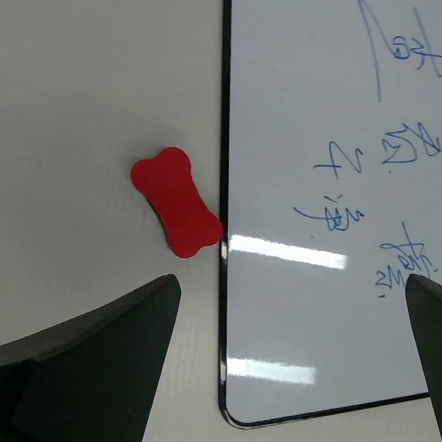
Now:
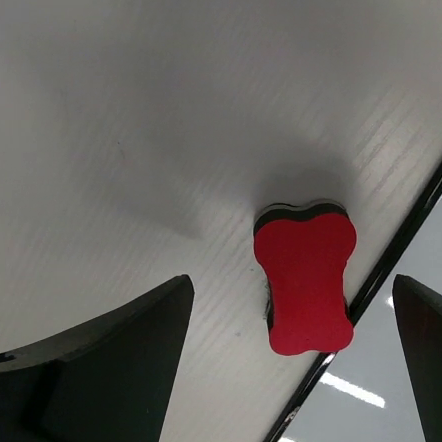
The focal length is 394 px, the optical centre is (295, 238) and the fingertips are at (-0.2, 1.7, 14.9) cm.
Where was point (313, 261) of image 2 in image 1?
[171, 181]
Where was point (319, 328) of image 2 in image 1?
[199, 228]
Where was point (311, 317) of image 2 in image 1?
[190, 221]
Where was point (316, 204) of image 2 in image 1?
[160, 152]
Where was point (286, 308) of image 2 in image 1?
[171, 220]
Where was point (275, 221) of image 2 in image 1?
[137, 163]
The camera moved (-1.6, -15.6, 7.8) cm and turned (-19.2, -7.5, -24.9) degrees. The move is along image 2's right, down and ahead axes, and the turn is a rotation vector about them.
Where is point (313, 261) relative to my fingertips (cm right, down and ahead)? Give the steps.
In image 1: (171, 181)
Lens distortion: small
Corrected for the turn = (171, 181) rotated by (19.2, 7.5, 24.9) degrees = (281, -2)
Parallax in y = -2 - 261 = -263 px
Pixels from centre = -2 - 238 = -240 px
Depth = (focal length * move down - pixels from centre * move ahead) / parallax = (394 * (-15.6) - (-240) * 7.8) / (-263) = (-6146.4 - (-1872)) / (-263) = -4274.4 / (-263) = 16.3 cm
Right of the camera = (x - centre x) * depth / focal length = (313 - 295) * 16.3 / 394 = 0.7 cm
Down from the camera = (y - centre y) * depth / focal length = (261 - 238) * 16.3 / 394 = 1.0 cm
Offset = (right, down, depth) - fingertips = (0.7, 1.0, 16.3) - (-0.2, 1.7, 14.9) = (0.9, -0.7, 1.4) cm
Between the fingers? maybe
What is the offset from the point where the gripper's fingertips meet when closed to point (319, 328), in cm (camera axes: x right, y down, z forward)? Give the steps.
In image 1: (199, 228)
Lens distortion: small
Corrected for the turn = (199, 228) rotated by (19.2, 7.5, 24.9) degrees = (289, 63)
Parallax in y = 63 - 328 = -265 px
Pixels from centre = 63 - 238 = -175 px
Depth = (focal length * move down - pixels from centre * move ahead) / parallax = (394 * (-15.6) - (-175) * 7.8) / (-265) = (-6146.4 - (-1365)) / (-265) = -4781.4 / (-265) = 18.0 cm
Right of the camera = (x - centre x) * depth / focal length = (319 - 295) * 18.0 / 394 = 1.1 cm
Down from the camera = (y - centre y) * depth / focal length = (328 - 238) * 18.0 / 394 = 4.1 cm
Offset = (right, down, depth) - fingertips = (1.1, 4.1, 18.0) - (-0.2, 1.7, 14.9) = (1.3, 2.4, 3.1) cm
Between the fingers? no
